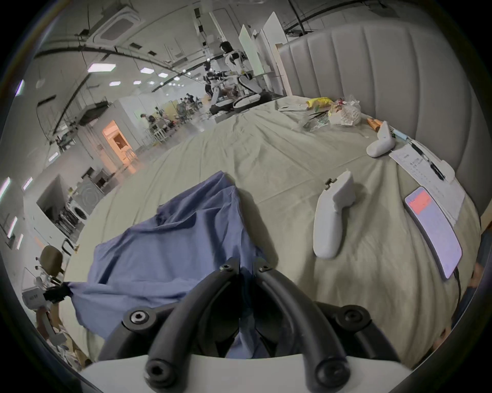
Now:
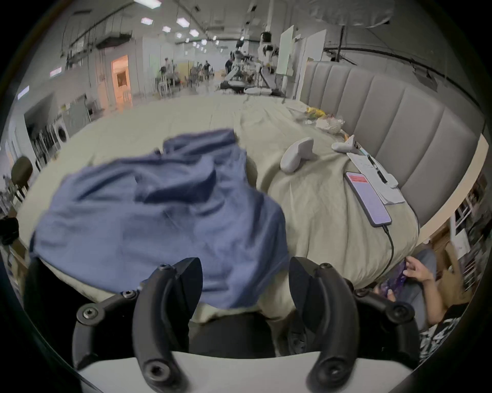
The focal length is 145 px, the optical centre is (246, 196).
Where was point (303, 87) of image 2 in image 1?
[288, 77]
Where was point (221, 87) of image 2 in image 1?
[212, 112]
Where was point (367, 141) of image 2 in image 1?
[399, 120]
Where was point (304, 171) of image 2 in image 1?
[352, 240]
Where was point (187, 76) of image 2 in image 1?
[176, 115]
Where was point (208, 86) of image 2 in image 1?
[201, 115]
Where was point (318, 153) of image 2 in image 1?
[361, 179]
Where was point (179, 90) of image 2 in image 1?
[175, 131]
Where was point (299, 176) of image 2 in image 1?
[347, 256]
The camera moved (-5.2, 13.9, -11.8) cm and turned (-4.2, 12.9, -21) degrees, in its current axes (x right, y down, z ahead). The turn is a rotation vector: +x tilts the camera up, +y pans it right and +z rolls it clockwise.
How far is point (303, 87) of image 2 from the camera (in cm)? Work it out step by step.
In image 1: (288, 77)
Lens distortion: too large to triangulate
Depth by eye ≈ 80.0 cm
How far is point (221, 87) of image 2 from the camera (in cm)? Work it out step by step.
In image 1: (212, 112)
Lens distortion: too large to triangulate
Depth by eye ≈ 307.4 cm
